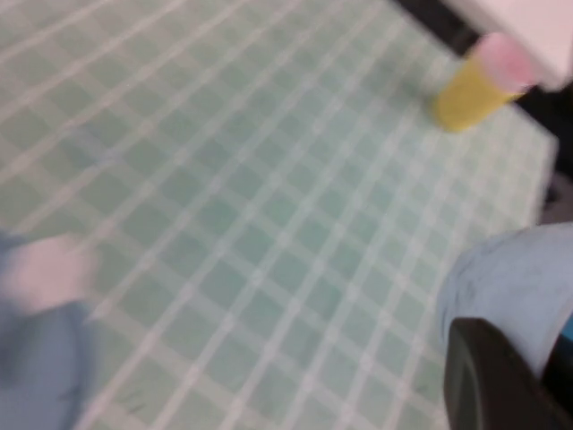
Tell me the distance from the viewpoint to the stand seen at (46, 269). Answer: Roughly 36.4 cm.
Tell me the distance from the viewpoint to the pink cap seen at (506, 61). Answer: Roughly 61.9 cm.
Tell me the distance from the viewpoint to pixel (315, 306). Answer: Roughly 45.7 cm.
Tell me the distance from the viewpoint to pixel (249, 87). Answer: Roughly 56.0 cm.
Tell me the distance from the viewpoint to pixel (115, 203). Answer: Roughly 41.7 cm.
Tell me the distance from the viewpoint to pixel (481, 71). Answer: Roughly 61.0 cm.
